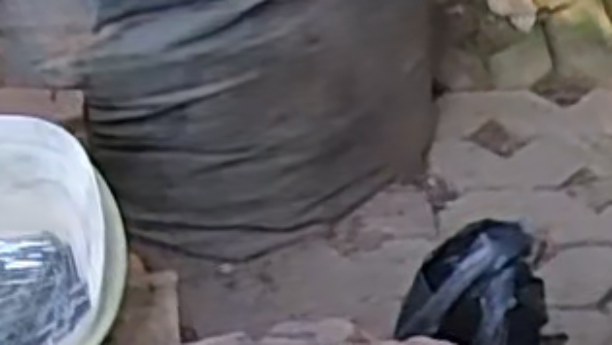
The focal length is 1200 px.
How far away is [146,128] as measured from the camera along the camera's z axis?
36.19 inches

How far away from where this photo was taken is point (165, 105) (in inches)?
35.61

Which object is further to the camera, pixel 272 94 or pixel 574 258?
pixel 574 258

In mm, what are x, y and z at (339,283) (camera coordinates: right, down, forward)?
(29, 95, 1019)

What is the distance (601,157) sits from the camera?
115.1 cm

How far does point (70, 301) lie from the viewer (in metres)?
0.617

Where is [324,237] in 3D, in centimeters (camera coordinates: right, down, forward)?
(1.6, 5.7, 104.9)

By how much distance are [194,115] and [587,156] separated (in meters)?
0.429

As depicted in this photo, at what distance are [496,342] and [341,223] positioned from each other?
0.408 meters

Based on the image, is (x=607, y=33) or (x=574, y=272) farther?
(x=607, y=33)

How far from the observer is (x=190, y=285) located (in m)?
0.992

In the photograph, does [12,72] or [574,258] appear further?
[574,258]

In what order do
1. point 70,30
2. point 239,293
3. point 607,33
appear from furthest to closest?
point 607,33
point 239,293
point 70,30

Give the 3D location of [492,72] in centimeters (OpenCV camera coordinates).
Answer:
(19.3, -10.3, 124.9)

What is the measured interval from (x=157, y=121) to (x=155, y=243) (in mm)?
129

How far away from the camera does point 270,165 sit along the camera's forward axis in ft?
3.231

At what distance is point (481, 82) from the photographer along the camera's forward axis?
1.241 metres

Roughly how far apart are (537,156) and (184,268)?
0.368 m

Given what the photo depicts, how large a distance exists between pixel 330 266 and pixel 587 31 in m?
0.463

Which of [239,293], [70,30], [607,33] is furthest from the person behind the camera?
[607,33]

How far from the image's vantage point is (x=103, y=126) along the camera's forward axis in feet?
3.000

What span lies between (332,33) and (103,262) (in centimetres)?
38.9

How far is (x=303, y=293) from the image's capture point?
1013 millimetres
